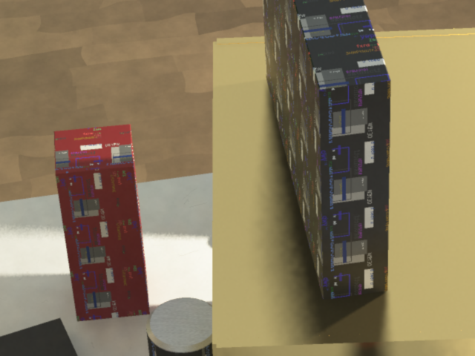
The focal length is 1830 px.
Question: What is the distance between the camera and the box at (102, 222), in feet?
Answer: 6.1 ft

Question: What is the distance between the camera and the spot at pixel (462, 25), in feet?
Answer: 11.3 ft

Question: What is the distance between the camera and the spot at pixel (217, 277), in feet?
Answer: 4.9 ft

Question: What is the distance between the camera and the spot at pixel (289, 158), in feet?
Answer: 5.2 ft

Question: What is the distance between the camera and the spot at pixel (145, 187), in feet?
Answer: 6.9 ft

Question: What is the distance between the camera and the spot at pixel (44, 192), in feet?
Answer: 10.4 ft

